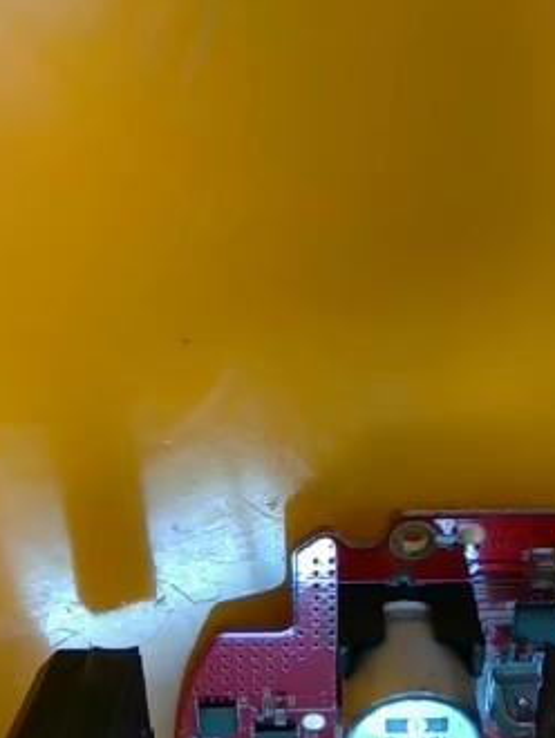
> What's the z-distance of pixel column 48, row 242 from the camera? (Unit: mm) Roughly is fine. Spell it out.
ninety-five millimetres
> distance from pixel column 166, row 493 to pixel column 513, row 57? (Unit: mm) Roughly is fine. Spell it out.
sixty-six millimetres
> Give the depth of pixel column 130, row 303 relative to the camera. (Unit: mm) Roughly is fine. Spell it out.
ninety-nine millimetres
> Compare the depth of pixel column 77, row 164 and pixel column 166, row 493; which is closer to the camera?
pixel column 77, row 164
> Pixel column 21, row 634 vs pixel column 292, row 146: is the first one farther from the camera?
yes
> In this picture, how far from the camera is pixel column 513, row 57? (Unit: mm) Roughly is fine. Spell it out.
eighty-nine millimetres
> Distance from pixel column 130, row 303 to pixel column 292, row 146? (Unit: mm) Roughly is fine. Spell it out.
twenty-five millimetres
